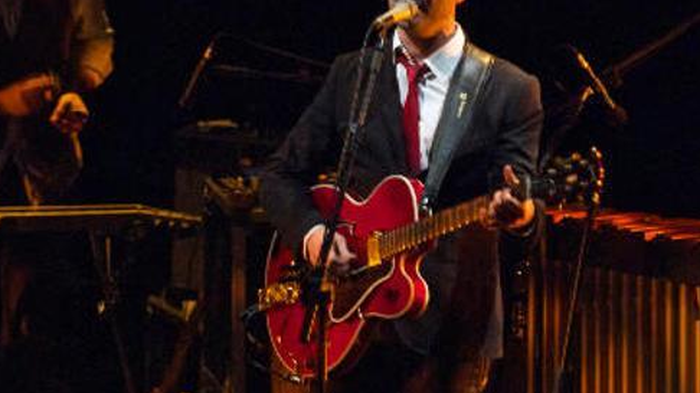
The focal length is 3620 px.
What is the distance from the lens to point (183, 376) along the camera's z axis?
46.5 ft

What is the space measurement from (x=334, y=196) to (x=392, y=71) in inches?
15.1

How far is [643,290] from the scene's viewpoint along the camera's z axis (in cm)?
1015

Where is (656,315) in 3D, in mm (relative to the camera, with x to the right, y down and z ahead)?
(855, 334, 10083)

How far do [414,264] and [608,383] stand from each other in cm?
197

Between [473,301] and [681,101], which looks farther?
[681,101]

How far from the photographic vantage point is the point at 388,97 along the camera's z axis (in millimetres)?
8828

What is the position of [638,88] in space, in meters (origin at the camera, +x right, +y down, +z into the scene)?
(1.10, -0.41, 13.80)

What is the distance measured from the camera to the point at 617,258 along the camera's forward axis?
33.7ft

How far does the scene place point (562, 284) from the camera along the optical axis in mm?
10789

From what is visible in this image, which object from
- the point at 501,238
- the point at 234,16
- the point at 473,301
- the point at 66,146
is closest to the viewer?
the point at 473,301

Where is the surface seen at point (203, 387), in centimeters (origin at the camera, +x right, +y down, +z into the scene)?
(-57, 74, 1399)

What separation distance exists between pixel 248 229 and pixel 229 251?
0.43ft

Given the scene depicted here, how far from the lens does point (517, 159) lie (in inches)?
345

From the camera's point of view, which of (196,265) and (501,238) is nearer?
(501,238)

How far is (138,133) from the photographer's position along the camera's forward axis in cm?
1644

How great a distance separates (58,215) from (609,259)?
265 cm

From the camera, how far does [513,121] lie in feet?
28.9

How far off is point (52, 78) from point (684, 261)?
3.64 metres

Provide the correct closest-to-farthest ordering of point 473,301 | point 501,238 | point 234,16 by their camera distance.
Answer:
1. point 473,301
2. point 501,238
3. point 234,16

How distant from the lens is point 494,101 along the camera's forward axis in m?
8.76

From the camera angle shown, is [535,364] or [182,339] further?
[182,339]

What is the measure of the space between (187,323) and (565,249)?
342 cm
